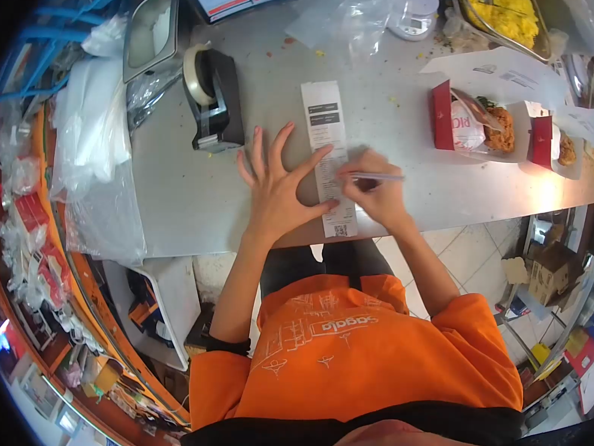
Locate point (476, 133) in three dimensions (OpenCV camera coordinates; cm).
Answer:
(26.6, -13.9, 25.4)

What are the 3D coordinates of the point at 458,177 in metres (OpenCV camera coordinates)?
(0.284, -0.083, 0.335)

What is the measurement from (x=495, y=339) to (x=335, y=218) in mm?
315

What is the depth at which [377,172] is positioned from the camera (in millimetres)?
291

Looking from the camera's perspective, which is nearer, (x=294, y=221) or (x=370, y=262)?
(x=294, y=221)

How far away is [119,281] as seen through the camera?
1.113 metres

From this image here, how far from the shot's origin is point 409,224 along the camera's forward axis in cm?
31.0

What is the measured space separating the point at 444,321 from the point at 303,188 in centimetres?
31.3

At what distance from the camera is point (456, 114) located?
26.0 cm

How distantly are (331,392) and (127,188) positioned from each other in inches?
19.24

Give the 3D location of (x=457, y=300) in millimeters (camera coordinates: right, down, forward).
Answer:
(257, 128, 295)

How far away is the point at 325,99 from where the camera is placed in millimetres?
313

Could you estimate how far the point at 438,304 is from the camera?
32.3 centimetres

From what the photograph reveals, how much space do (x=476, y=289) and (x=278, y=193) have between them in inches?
65.55

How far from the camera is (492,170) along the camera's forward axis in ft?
1.046

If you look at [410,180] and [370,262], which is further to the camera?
[370,262]

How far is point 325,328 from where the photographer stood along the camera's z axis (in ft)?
0.922

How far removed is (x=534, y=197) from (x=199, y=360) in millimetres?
753

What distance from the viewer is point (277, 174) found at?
0.334 meters

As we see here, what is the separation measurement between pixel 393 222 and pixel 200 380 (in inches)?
14.67
